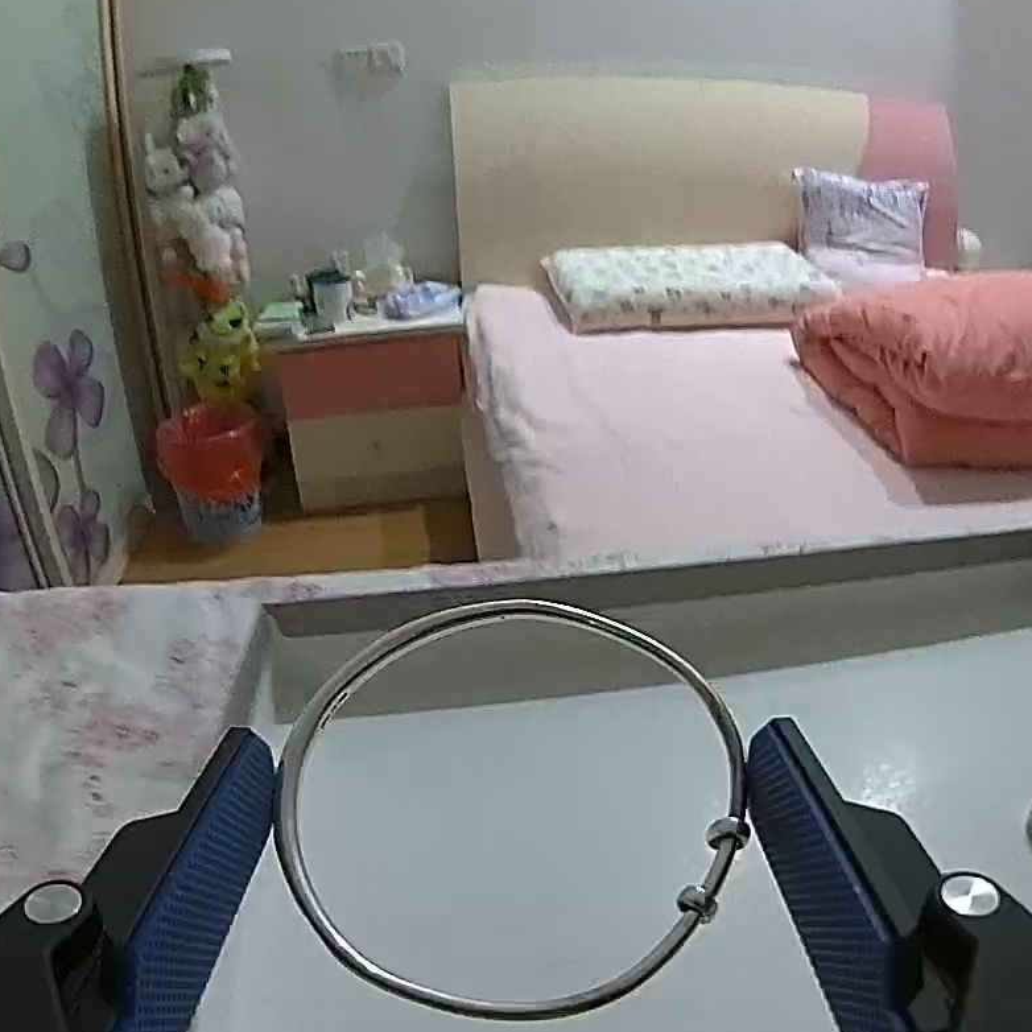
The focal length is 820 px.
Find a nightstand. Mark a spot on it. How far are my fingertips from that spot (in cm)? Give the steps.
Where the fingertips would meet: at (510, 740), depth ≈ 13.1 cm
Nightstand: at (371, 397), depth ≈ 193.1 cm
Ahead = object depth - fingertip depth = 193.1 - 13.1 = 180.0 cm
Right of the fingertips ≈ -33.8 cm
Down from the fingertips ≈ -34.7 cm
Straight-line distance = √(ahead² + right² + down²) = √(180.0² + (-33.8)² + (-34.7)²) = 186.4 cm
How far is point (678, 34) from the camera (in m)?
1.90
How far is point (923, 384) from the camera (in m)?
1.08
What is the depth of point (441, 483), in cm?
204.5
